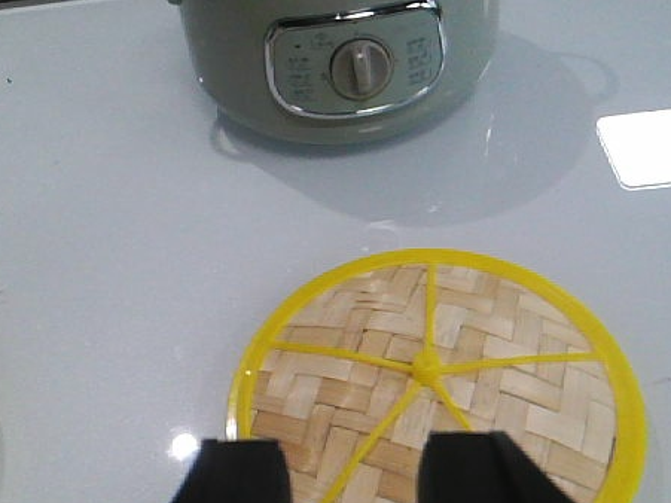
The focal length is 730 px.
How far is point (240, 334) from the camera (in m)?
0.460
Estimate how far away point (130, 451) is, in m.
0.412
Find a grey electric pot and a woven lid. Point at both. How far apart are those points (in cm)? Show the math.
Grey electric pot: at (319, 46), depth ≈ 47.0 cm
Woven lid: at (400, 345), depth ≈ 40.0 cm
Difference across the image ≈ 19.2 cm
Depth difference = 47.0 - 40.0 = 7.0 cm
Distance = √(difference across the image² + depth difference²) = √(19.2² + 7.0²) = 20.4 cm
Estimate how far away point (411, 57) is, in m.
0.487
